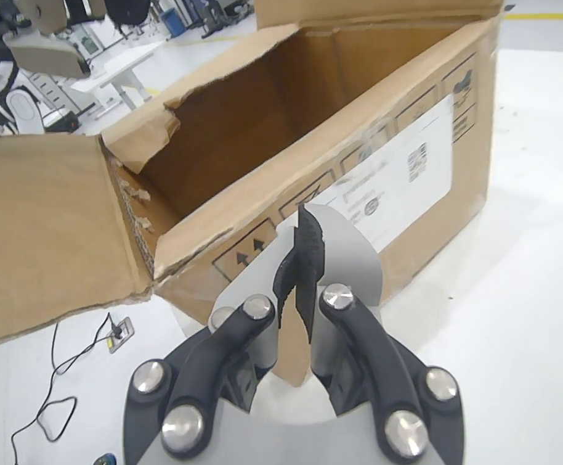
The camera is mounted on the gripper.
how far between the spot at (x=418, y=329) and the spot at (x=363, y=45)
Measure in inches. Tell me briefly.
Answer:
The straight-line distance between the spot at (x=418, y=329) and the spot at (x=363, y=45) is 9.6 in.
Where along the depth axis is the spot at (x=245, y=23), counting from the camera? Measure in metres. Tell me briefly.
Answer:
Looking through the camera, the spot at (x=245, y=23) is about 4.229 m away.
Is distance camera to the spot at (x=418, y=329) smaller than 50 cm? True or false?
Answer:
True.
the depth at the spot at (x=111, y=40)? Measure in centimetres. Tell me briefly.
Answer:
Relative to the camera, the spot at (x=111, y=40) sits at a depth of 519.8 cm.
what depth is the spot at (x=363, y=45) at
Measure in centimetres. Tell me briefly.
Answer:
The spot at (x=363, y=45) has a depth from the camera of 25.0 cm.
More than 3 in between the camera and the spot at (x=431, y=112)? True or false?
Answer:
True.
